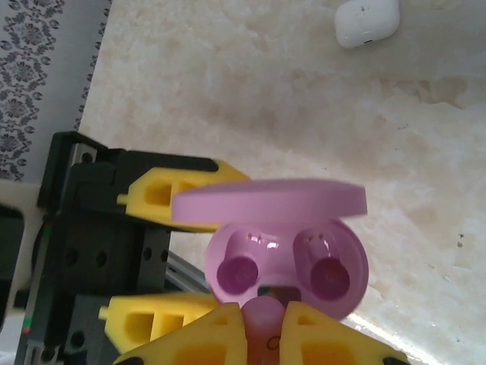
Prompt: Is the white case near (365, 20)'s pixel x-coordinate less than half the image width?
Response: no

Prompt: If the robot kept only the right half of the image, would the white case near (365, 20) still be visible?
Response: yes

